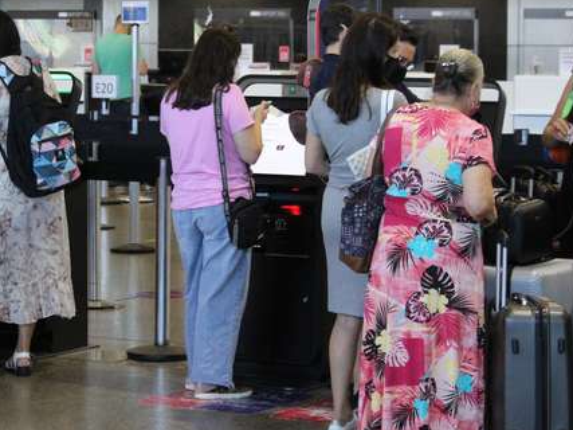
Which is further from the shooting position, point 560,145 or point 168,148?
point 168,148

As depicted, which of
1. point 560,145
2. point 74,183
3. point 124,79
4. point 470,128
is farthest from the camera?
point 124,79

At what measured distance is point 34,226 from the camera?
7275 mm

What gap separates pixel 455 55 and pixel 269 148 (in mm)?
2037

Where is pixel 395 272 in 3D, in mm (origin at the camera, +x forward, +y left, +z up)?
(5518, -370, -194)

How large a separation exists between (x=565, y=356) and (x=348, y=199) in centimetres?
93

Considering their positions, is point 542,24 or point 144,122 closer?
point 144,122

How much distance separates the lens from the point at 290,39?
56.3 ft

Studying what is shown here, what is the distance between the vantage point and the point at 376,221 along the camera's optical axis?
18.5ft

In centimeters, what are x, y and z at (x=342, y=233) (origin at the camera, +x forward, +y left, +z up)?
(573, -20, -6)

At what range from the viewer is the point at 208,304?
6.87 meters

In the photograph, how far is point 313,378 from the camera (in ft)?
24.1

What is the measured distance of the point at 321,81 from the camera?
7.00 metres

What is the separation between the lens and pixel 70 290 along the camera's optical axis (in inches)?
295

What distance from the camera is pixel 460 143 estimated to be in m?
5.36

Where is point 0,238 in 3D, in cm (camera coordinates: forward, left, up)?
(725, 129, -11)

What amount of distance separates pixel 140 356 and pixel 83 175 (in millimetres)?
959

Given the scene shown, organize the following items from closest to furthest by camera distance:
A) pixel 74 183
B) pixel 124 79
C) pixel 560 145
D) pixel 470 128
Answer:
pixel 470 128 < pixel 560 145 < pixel 74 183 < pixel 124 79

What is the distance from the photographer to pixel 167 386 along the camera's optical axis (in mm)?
7288

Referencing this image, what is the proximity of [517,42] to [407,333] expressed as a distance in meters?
11.3

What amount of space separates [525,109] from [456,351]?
488cm

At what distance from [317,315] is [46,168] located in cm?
137
